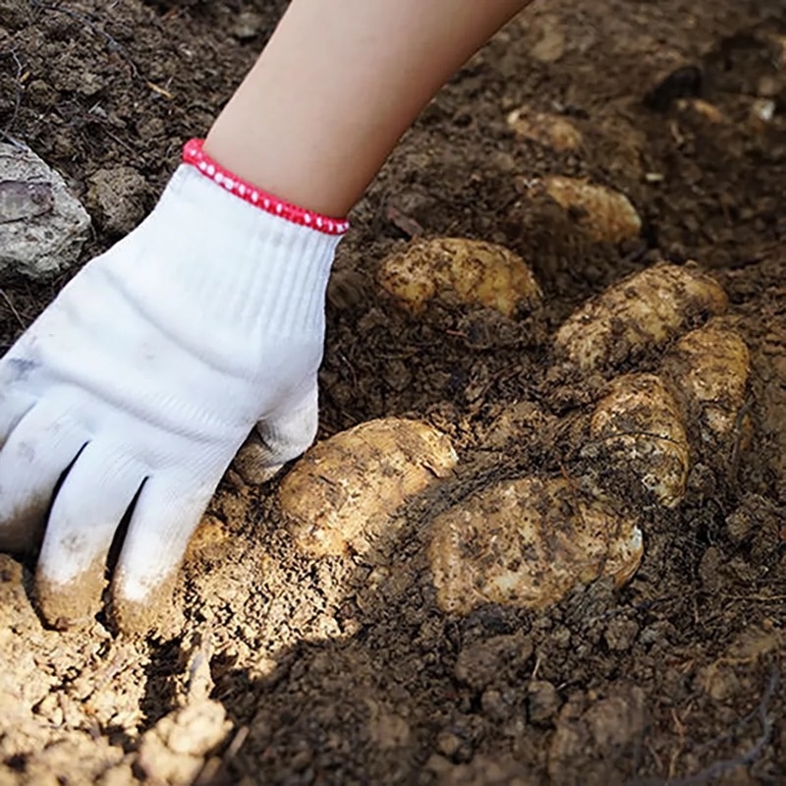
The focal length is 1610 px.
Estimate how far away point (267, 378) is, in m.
0.808
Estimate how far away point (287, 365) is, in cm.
81.4
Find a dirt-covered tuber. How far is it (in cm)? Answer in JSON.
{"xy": [529, 544], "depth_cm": 80.0}
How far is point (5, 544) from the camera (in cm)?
80.2
